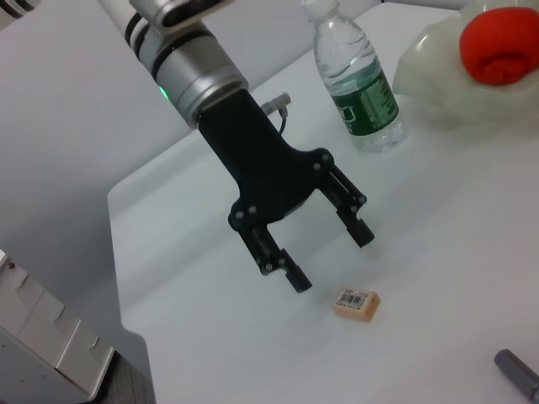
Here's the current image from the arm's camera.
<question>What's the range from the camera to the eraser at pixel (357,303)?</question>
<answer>40.0 centimetres</answer>
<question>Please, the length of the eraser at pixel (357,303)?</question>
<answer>3.3 centimetres</answer>
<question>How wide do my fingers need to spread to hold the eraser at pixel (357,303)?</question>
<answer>2.3 centimetres</answer>
